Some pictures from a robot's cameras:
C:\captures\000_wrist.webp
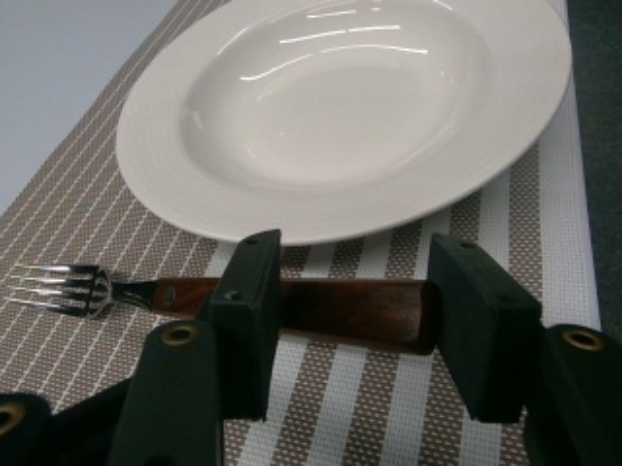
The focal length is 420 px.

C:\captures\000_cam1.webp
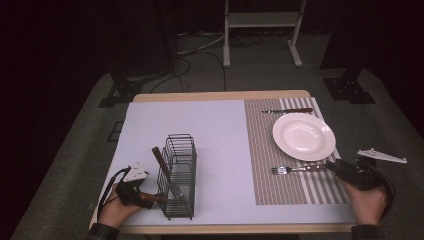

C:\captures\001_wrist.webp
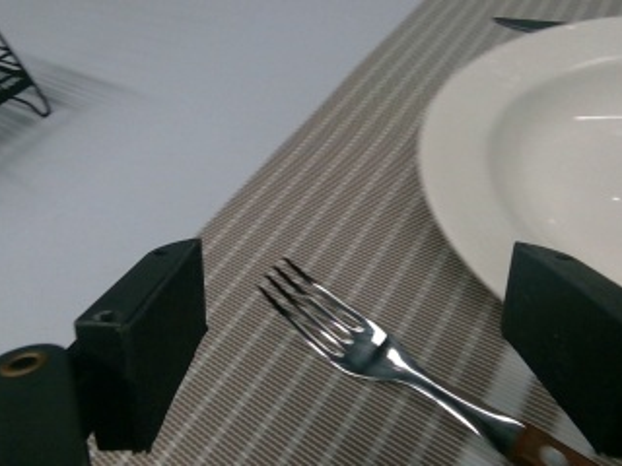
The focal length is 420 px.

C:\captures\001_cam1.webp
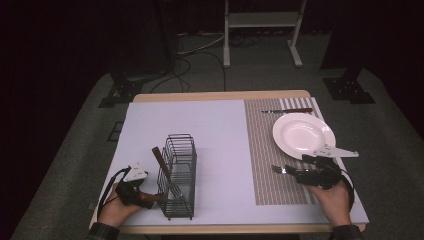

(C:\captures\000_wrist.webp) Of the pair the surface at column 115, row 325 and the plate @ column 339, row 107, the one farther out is the plate @ column 339, row 107.
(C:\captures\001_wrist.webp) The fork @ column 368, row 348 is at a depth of 0.166 meters.
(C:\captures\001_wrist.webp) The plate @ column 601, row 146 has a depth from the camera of 0.209 meters.
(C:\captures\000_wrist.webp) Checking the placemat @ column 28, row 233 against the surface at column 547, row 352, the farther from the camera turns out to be the placemat @ column 28, row 233.
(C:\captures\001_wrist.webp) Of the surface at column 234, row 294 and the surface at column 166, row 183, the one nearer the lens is the surface at column 234, row 294.
